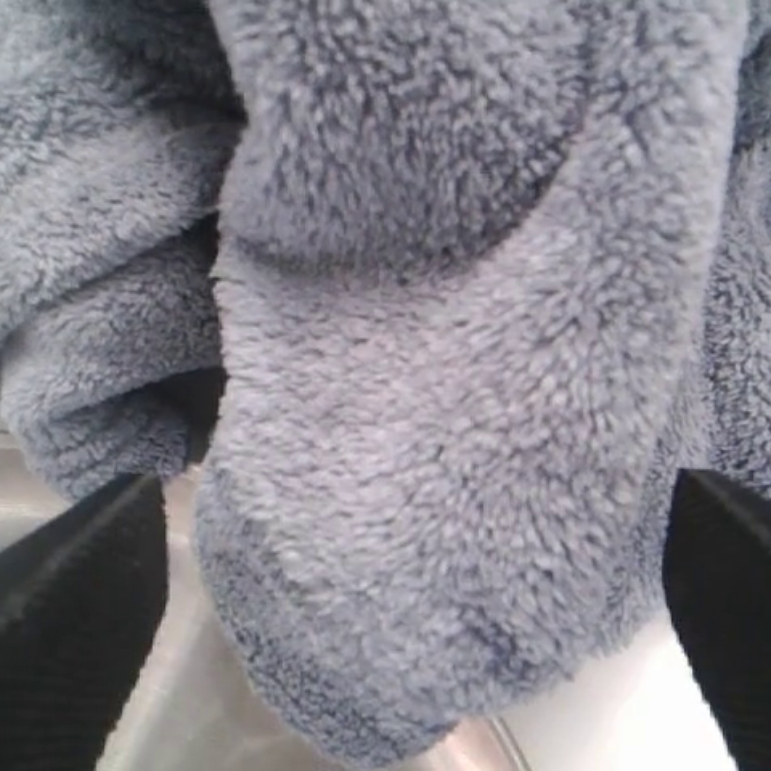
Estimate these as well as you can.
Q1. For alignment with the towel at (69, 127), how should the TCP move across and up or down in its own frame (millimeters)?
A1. left 61 mm and up 59 mm

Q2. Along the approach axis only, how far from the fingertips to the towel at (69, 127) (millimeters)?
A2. 43 mm

